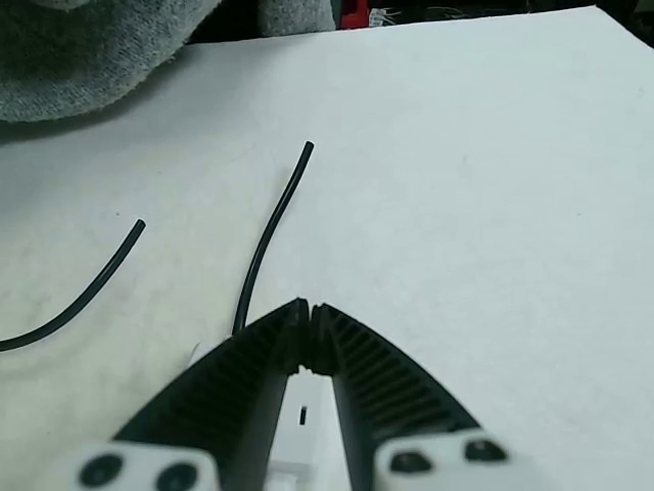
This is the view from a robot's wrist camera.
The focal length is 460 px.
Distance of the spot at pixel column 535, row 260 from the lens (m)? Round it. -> 0.24 m.
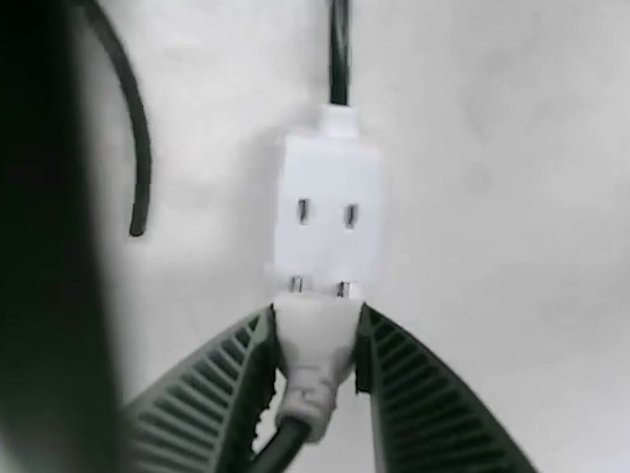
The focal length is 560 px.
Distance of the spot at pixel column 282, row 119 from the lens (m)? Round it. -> 0.15 m.
